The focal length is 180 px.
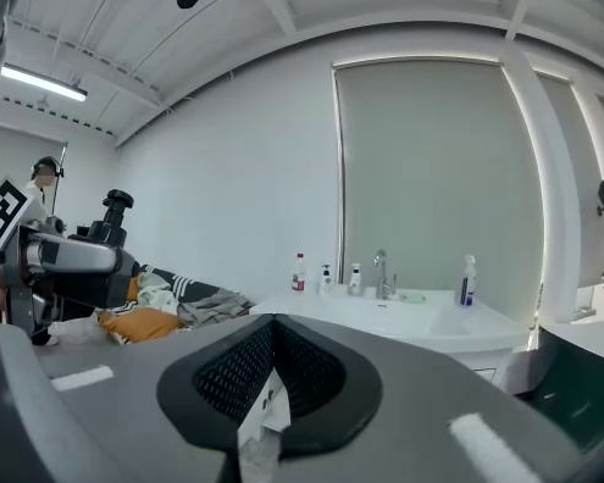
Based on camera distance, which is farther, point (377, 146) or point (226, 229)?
point (226, 229)

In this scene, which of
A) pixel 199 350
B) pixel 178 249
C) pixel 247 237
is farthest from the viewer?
pixel 178 249

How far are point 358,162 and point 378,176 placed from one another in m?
0.169

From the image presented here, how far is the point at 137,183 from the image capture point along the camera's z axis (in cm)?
184.8

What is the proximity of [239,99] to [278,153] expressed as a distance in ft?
2.477

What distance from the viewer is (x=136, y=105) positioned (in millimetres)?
1495

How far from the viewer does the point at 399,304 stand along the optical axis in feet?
2.799

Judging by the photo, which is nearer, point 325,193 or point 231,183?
point 325,193

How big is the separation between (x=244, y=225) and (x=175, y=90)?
193.3 centimetres

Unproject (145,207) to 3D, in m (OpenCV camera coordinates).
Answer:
(-1.885, -0.367, 1.738)

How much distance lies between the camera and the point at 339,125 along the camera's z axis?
1200 millimetres

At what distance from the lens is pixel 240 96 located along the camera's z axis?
1281 mm

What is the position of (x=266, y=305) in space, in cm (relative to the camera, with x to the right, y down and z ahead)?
(-14.1, 26.7, 74.1)

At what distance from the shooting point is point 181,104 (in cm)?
156.6

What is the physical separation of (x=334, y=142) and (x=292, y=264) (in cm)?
81.8

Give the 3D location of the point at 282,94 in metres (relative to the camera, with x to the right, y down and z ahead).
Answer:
(-0.122, -1.138, 1.163)

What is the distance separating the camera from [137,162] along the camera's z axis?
1.877 m

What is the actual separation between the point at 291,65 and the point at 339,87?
1.498ft

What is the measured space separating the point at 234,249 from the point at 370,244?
0.940 meters

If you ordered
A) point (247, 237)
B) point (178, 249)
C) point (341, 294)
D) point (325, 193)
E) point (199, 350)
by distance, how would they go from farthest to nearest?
1. point (178, 249)
2. point (247, 237)
3. point (325, 193)
4. point (341, 294)
5. point (199, 350)

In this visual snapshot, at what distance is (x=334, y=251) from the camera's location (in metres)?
1.079

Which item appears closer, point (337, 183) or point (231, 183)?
point (337, 183)

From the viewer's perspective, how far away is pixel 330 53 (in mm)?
1035
